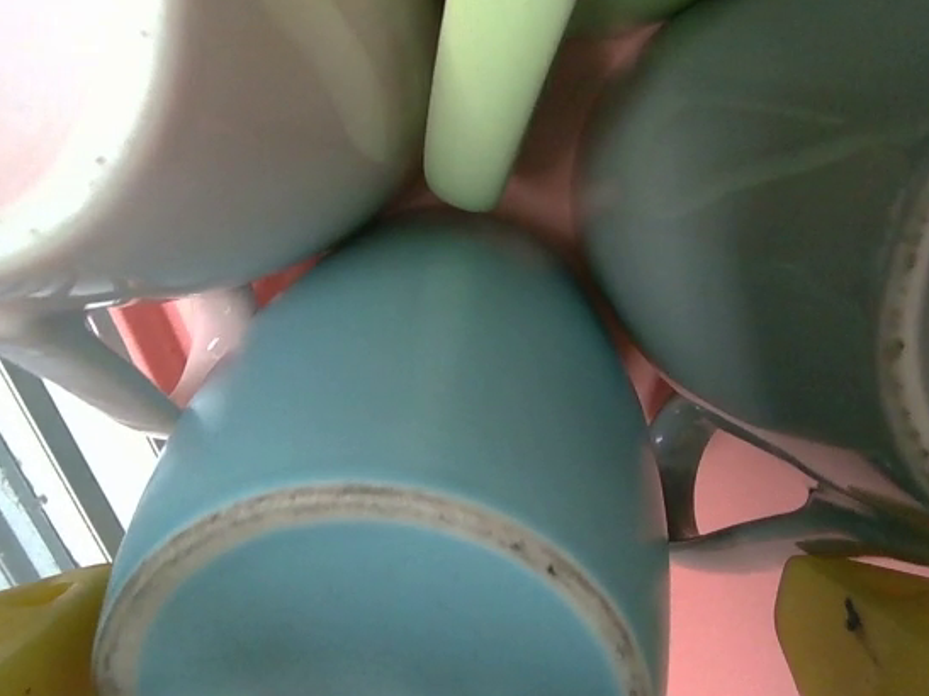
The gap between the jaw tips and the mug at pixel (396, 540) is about 38 millimeters.
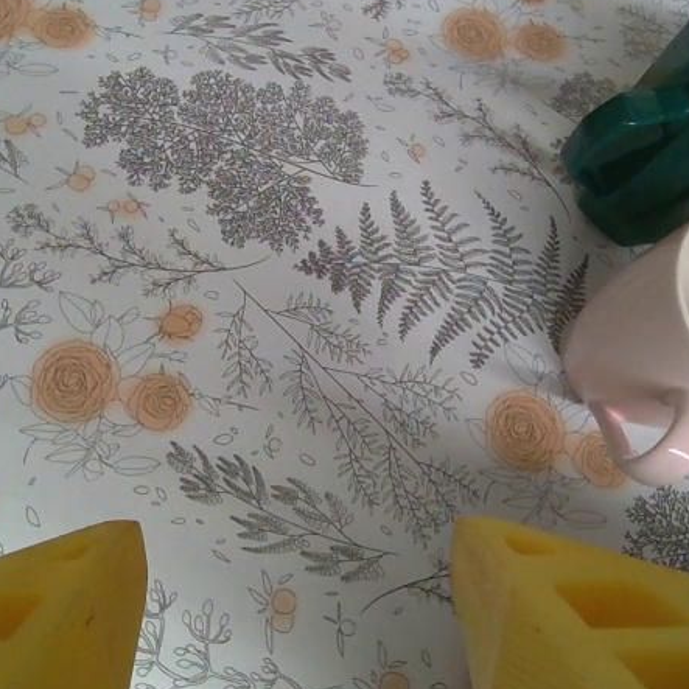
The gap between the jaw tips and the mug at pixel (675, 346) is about 179 millimeters.
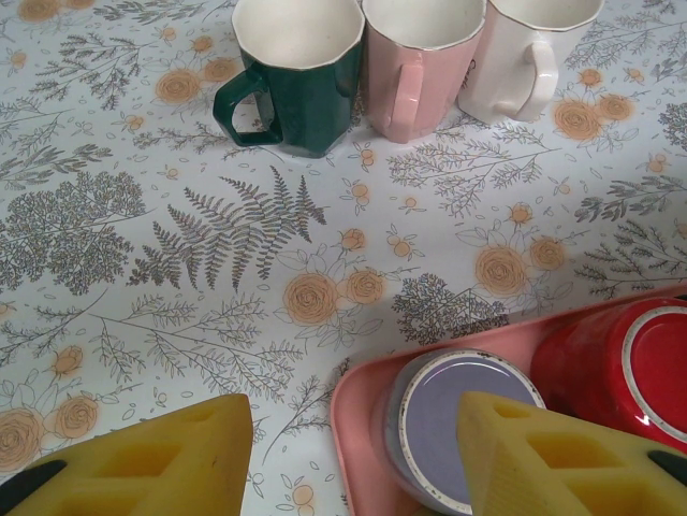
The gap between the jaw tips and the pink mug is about 301 millimeters.
